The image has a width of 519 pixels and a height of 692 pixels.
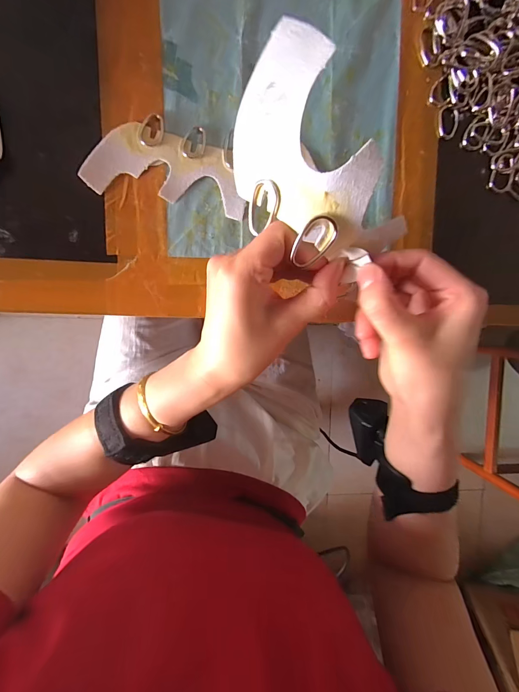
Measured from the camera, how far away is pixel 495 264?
0.501m

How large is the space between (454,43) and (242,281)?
30.4cm

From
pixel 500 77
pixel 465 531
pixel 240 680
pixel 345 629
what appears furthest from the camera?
pixel 465 531

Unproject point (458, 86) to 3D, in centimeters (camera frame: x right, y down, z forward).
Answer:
(18.0, -23.5, 28.0)

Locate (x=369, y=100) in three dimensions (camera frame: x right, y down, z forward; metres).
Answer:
(0.098, -0.219, 0.277)

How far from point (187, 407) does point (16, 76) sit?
29.5cm

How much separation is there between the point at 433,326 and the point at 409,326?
16mm

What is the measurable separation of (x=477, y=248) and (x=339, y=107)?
40.4cm

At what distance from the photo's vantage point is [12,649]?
6.06 inches

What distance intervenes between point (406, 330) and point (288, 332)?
0.233ft

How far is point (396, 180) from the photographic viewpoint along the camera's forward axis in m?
0.285

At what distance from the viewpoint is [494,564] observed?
1198 mm

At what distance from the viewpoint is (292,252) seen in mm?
183

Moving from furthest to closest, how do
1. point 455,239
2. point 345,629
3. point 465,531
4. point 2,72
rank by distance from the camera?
point 465,531
point 455,239
point 2,72
point 345,629

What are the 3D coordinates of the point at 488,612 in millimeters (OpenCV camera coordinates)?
(747, 869, 1011)

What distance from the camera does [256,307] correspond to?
0.615 feet

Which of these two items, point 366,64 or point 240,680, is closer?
point 240,680

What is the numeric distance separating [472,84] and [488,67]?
17 millimetres

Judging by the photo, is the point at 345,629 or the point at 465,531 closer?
the point at 345,629

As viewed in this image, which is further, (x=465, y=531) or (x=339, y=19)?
(x=465, y=531)

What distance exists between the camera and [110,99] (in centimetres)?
25.7

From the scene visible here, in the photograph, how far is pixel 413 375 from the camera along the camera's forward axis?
19.3 centimetres

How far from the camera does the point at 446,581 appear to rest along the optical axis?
0.282 m
